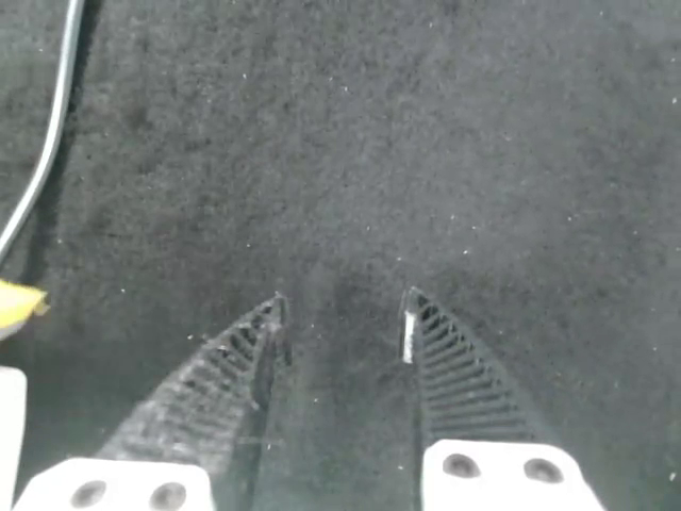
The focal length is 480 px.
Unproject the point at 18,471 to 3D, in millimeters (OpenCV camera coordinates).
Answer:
(-94, 66, 144)

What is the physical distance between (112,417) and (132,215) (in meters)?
0.061

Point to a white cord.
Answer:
(52, 142)

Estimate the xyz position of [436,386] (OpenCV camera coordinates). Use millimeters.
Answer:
(20, 28, 96)

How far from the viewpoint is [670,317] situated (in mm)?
148

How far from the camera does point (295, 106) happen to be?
151 mm

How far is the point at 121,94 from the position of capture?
0.495 ft

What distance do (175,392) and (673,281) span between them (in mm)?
147

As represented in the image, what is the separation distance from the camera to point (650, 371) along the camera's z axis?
0.148 m

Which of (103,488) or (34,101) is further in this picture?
(34,101)

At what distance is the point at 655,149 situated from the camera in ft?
0.496

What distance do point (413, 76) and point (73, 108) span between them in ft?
0.348

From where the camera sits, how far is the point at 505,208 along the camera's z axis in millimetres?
150

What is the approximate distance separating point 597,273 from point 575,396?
1.50 inches

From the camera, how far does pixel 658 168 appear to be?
151 mm

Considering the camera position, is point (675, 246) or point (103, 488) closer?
point (103, 488)

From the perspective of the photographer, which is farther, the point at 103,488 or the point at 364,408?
the point at 364,408

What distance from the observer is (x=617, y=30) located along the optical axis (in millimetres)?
153
